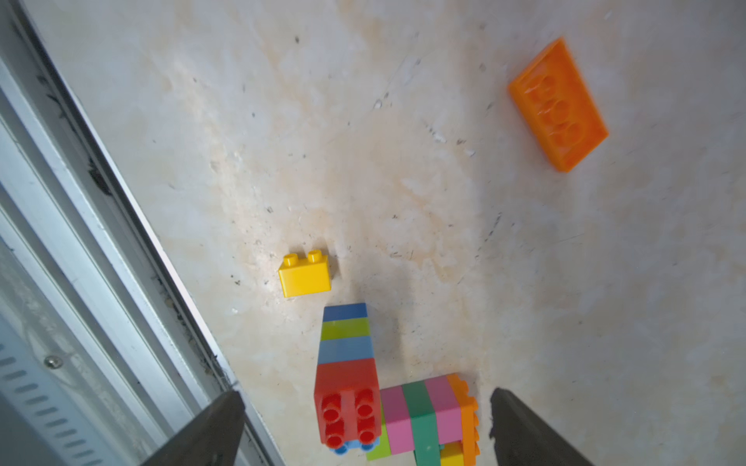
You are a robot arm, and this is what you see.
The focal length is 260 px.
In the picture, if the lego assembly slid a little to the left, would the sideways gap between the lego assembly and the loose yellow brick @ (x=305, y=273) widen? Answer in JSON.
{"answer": "no"}
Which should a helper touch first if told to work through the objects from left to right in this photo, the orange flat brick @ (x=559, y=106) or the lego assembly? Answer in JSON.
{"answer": "the lego assembly"}
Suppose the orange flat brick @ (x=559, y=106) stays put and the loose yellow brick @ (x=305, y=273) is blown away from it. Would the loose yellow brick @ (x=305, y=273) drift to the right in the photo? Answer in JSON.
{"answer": "no"}
